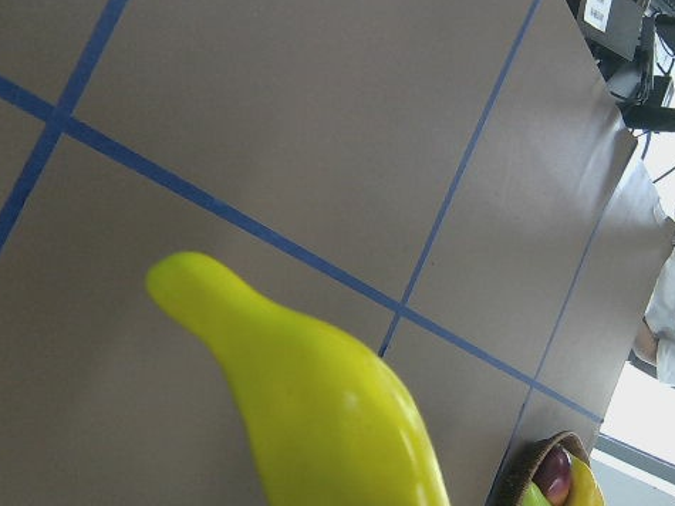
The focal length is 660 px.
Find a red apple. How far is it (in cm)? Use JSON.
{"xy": [553, 474], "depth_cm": 94.2}
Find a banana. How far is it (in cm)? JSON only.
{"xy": [341, 448], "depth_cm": 11.6}
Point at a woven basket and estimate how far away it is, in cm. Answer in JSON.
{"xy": [527, 459], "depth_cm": 94.2}
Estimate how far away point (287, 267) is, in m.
0.517
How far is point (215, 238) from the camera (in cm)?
45.7
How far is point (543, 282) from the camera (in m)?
0.874
